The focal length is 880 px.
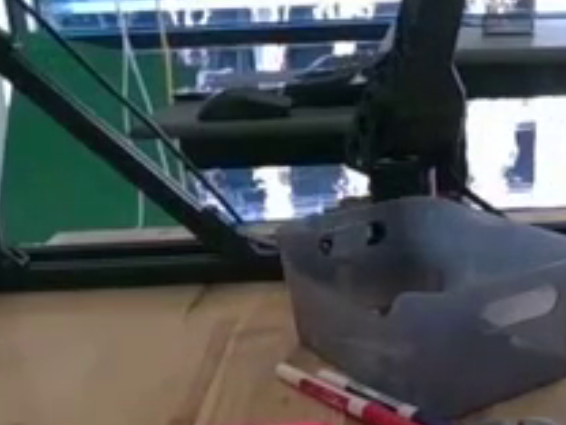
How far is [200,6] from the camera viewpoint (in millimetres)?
3424

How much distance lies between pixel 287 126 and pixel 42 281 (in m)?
0.44

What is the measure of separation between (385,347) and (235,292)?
0.26m

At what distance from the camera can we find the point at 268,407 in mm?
534

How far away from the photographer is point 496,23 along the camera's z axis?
134.4cm

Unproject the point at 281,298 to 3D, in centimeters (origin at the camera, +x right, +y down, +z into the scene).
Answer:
(0.1, 6.9, 71.7)

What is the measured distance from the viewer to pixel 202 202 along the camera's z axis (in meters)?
0.77

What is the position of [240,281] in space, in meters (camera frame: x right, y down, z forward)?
(-0.033, 0.060, 0.765)

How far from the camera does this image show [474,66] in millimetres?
1107

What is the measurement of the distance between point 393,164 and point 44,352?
297 mm

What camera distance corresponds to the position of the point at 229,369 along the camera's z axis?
59.4cm

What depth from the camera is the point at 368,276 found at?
0.65 m

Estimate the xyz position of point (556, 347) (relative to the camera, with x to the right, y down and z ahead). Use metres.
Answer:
(0.164, 0.080, 0.508)

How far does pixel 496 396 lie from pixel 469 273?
0.14m

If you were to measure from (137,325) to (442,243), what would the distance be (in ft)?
0.78

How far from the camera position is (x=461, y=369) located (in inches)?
19.01

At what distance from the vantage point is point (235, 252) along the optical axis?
0.76 m
